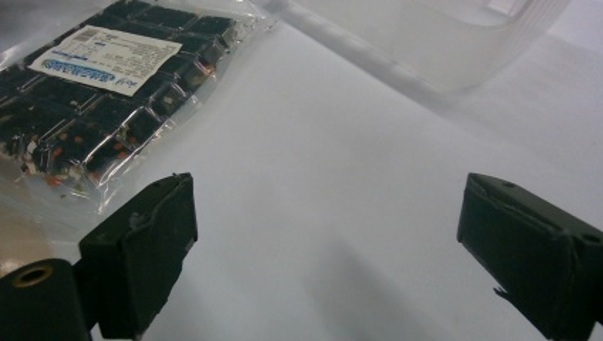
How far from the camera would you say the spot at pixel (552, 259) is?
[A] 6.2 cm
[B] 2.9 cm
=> A
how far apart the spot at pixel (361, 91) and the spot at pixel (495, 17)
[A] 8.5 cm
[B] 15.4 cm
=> B
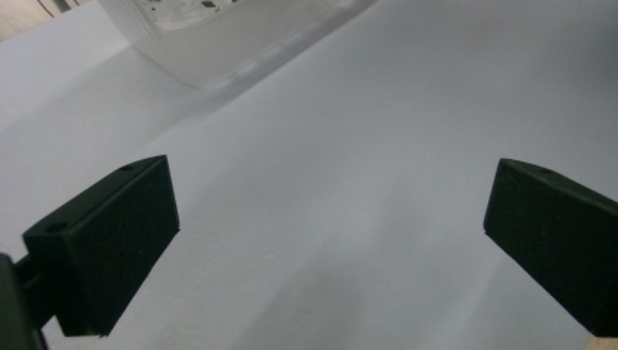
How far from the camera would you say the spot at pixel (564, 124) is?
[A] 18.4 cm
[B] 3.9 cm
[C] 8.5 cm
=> A
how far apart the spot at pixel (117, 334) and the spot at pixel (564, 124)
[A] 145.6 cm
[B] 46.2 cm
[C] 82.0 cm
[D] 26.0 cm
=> D
